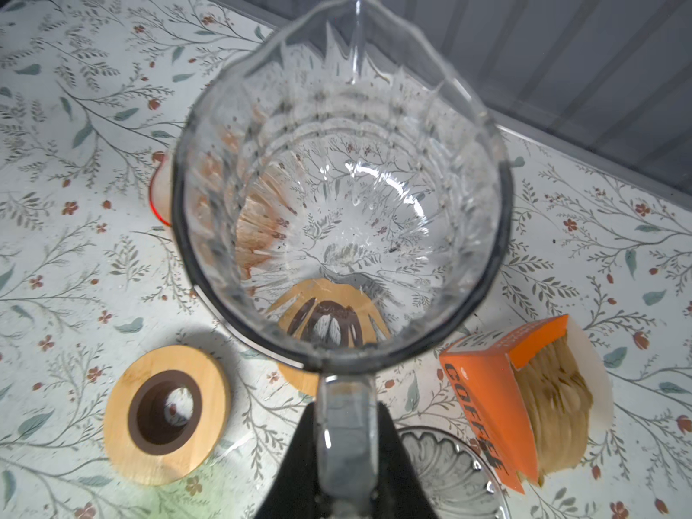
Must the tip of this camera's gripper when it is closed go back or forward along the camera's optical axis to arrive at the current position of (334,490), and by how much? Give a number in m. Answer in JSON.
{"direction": "back", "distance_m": 0.034}

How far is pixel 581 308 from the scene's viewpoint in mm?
306

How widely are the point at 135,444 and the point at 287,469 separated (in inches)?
10.11

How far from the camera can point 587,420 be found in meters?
0.197

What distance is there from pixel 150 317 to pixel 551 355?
0.347m

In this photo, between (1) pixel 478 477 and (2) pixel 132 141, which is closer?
(1) pixel 478 477

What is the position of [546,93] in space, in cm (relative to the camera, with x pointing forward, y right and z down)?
(35.2, 24.8, -19.2)

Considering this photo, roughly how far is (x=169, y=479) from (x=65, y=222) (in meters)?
0.277

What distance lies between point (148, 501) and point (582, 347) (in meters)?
0.356

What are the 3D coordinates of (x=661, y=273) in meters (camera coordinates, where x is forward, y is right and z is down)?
(0.318, 0.348, 0.014)

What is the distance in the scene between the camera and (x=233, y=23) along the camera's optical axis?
0.406 m

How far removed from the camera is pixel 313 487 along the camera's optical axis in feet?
0.204

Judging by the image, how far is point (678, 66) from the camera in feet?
0.903

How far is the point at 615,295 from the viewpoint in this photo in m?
0.311

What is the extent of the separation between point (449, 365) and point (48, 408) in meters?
0.370

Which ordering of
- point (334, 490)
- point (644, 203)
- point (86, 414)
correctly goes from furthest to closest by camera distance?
point (644, 203)
point (86, 414)
point (334, 490)

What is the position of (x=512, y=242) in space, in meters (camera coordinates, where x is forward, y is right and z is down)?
(0.326, 0.188, -0.018)

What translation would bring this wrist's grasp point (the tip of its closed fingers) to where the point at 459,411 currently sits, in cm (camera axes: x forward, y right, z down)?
(18.2, 10.8, 8.5)

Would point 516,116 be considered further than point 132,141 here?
Yes

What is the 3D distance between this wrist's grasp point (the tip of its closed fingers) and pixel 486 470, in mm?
156

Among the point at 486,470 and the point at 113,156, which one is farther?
the point at 113,156

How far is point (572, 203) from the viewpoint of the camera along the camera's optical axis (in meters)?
0.340

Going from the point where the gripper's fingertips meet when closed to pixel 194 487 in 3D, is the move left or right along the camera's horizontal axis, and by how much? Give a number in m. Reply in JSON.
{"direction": "left", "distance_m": 0.130}

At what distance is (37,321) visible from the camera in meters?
0.292

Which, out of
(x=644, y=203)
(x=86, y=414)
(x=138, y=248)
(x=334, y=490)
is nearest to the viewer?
(x=334, y=490)

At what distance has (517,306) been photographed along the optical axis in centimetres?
30.6

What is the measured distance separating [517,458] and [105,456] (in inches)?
13.36
